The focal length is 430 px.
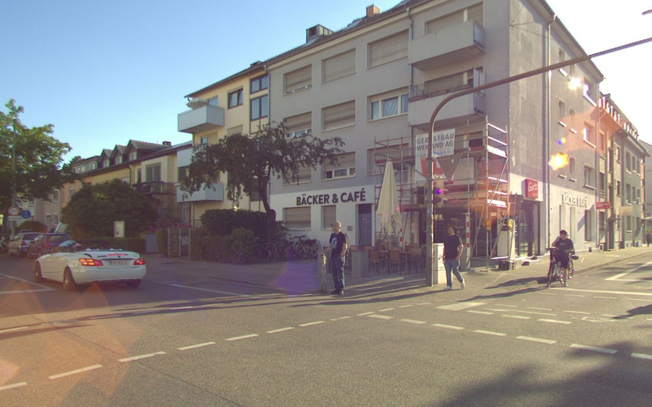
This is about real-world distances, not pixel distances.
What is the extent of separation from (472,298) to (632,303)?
3300mm

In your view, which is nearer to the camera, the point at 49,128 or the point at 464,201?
the point at 464,201

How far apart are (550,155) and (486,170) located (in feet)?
27.0

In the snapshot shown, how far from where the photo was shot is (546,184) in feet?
70.2

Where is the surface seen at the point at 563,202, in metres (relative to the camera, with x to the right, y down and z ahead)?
(13.16, -0.05, 23.57)

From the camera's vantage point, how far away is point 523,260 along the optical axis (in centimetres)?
1872

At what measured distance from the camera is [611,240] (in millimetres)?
33815

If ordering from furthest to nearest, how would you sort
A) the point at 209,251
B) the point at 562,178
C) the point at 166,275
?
the point at 562,178 > the point at 209,251 > the point at 166,275

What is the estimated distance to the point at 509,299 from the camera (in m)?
9.72

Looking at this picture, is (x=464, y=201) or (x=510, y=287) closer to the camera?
(x=510, y=287)

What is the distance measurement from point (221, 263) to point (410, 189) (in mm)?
9535

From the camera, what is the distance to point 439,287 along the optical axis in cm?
1184

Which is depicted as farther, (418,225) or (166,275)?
(418,225)

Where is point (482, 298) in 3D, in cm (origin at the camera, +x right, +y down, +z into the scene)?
(370, 219, 1000)

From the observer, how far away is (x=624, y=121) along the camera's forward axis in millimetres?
38740

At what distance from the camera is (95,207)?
3141cm

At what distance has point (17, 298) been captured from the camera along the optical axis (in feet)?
31.8

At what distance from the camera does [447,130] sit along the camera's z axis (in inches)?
682

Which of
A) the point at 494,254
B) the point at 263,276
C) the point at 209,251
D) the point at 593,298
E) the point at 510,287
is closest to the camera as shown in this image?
the point at 593,298

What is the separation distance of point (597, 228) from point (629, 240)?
13.0 m

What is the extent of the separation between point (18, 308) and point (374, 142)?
57.8 ft

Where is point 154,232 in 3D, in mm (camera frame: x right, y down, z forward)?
(-11270, 1902, 29036)

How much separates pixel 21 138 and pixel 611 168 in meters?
46.8
